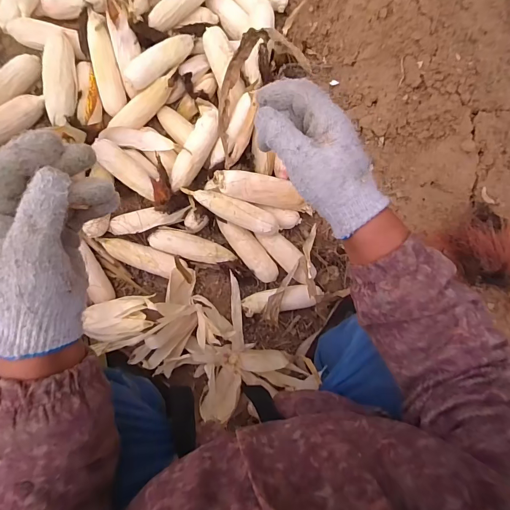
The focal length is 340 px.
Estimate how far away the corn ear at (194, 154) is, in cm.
77.3
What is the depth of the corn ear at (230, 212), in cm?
78.8
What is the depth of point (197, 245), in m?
0.786
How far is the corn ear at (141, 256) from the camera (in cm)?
79.3
